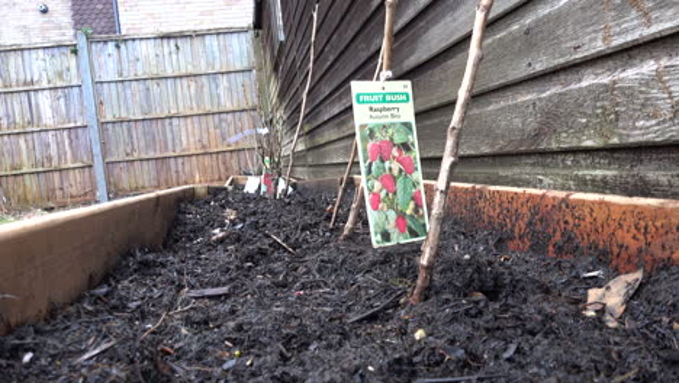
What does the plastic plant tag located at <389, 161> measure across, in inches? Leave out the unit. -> 2.4
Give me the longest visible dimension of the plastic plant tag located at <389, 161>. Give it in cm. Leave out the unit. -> 17.3
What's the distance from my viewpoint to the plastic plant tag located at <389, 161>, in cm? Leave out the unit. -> 61.4
